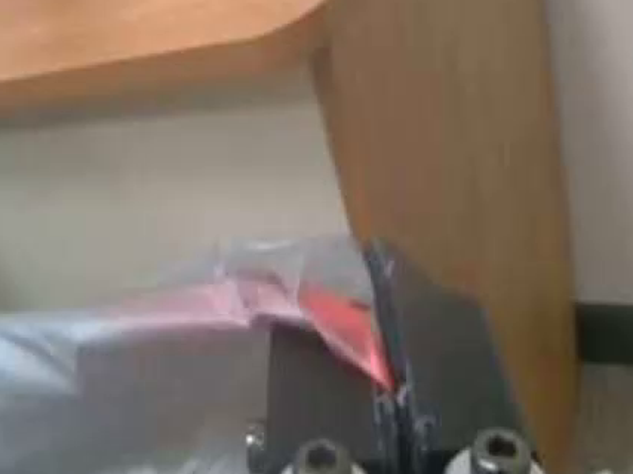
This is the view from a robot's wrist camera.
Which object has the greater depth, the surface at [55, 294] or the surface at [550, 134]? Tell me briefly.
Answer:
The surface at [550, 134] is further.
Which object has the greater depth, the surface at [531, 188] or the surface at [11, 95]? Tell me briefly.
Answer:
The surface at [531, 188] is further.
In this picture, how far from the camera is the surface at [424, 37] (cm)? Tell me briefly.
Answer:
The depth is 38.2 cm.
Distance of the surface at [432, 209] from the lens (cm)? Tell me briefly.
Answer:
The depth is 39.6 cm.
